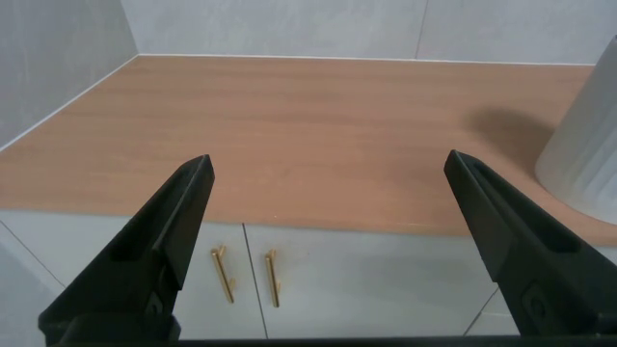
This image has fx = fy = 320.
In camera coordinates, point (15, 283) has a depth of 55.2 centimeters.
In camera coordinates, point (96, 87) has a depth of 72.2 centimeters.
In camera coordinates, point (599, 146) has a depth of 38.1 centimeters.
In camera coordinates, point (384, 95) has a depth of 69.3 centimeters.
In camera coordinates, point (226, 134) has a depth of 56.8 centimeters.
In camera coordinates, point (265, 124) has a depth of 59.5 centimeters.
